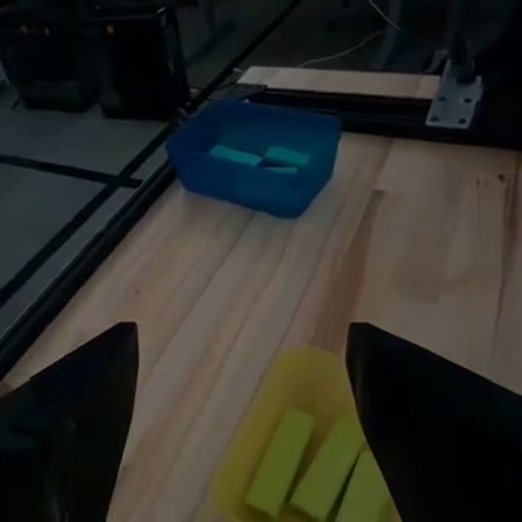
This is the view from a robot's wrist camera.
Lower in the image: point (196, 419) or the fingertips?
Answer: point (196, 419)
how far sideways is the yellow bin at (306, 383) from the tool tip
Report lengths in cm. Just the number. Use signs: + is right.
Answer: 6.6
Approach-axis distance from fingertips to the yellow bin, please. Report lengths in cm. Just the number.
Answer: 20.0
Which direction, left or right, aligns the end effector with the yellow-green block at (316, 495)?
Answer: right
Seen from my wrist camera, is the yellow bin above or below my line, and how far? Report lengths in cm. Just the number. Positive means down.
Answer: 14.5
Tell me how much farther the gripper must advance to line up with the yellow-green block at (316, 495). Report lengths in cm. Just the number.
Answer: 14.3
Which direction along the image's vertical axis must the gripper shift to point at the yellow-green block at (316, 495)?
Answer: down
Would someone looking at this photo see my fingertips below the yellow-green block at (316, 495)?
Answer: no
